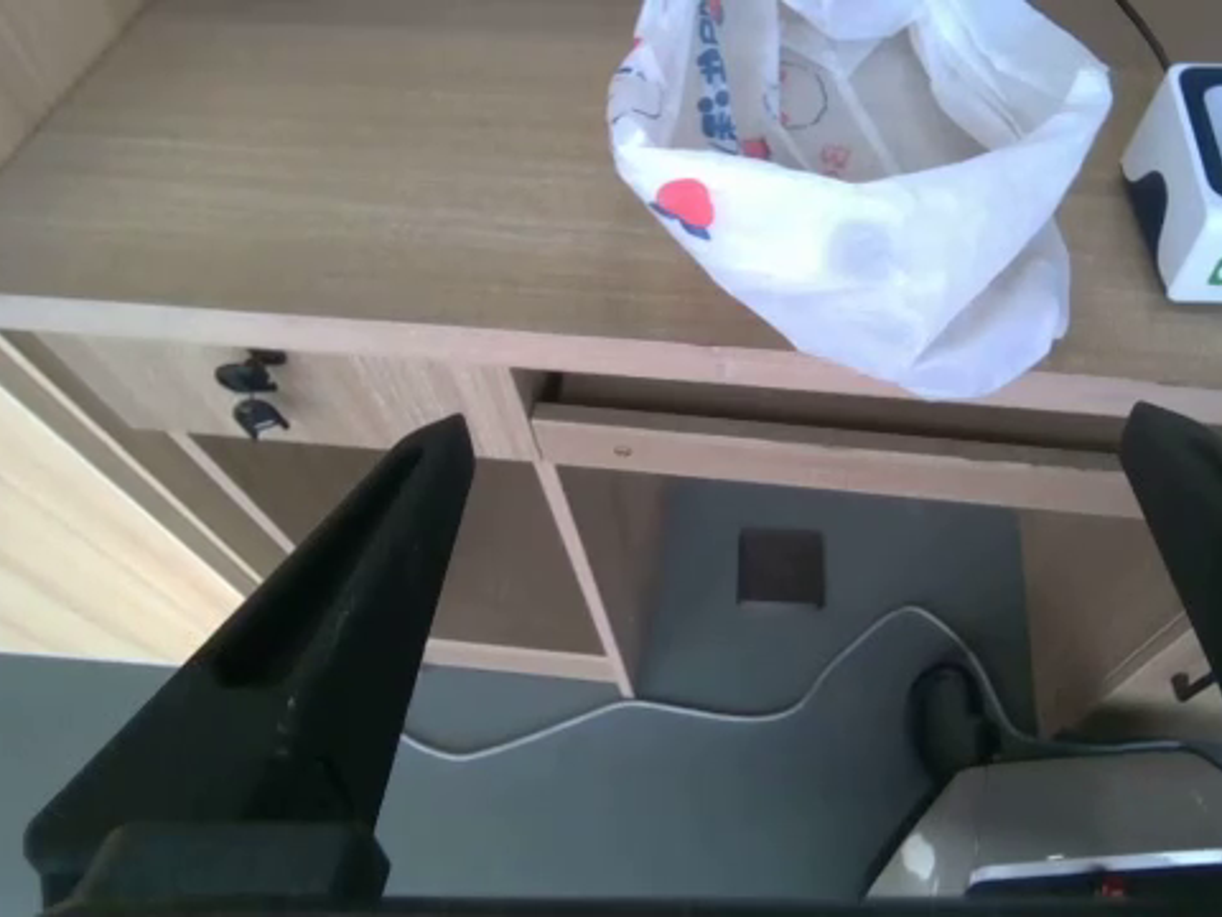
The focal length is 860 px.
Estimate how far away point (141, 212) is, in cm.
48.6
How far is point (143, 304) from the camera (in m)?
0.447
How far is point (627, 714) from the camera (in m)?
1.051
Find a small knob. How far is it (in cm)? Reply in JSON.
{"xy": [260, 419], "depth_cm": 51.2}
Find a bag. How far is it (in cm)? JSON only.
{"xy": [854, 136], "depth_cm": 51.9}
